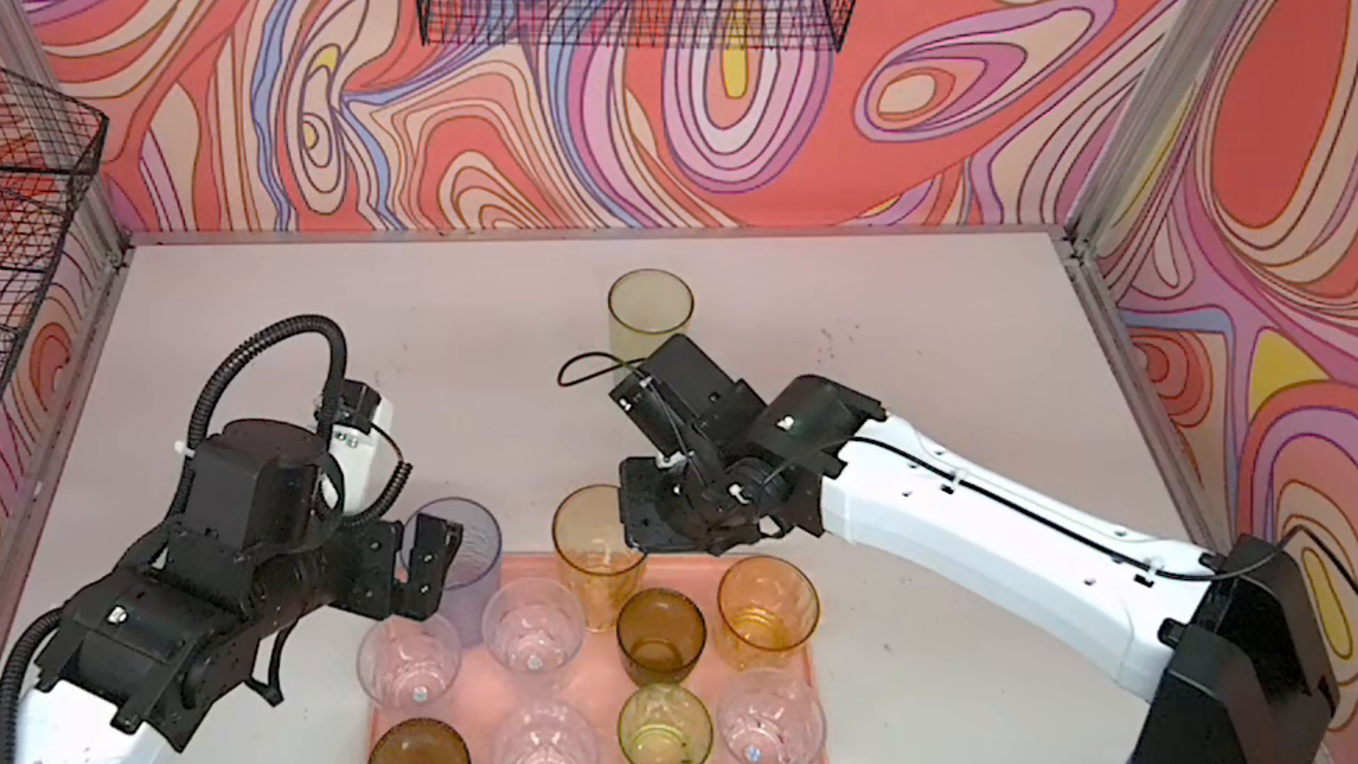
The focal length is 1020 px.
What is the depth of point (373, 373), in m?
1.10
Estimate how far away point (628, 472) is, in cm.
73.6
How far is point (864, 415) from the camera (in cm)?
57.7
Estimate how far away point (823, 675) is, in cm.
89.6
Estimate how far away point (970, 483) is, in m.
0.53
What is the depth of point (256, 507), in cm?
53.8
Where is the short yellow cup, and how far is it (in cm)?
(765, 608), 92.1 cm
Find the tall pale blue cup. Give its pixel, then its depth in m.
(464, 606), 0.849 m
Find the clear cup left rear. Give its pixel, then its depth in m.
(409, 667), 0.884 m
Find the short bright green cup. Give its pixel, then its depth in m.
(665, 732), 0.851 m
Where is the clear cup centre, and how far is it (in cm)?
(770, 724), 85.4 cm
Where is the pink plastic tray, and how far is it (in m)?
(562, 746), 0.831 m
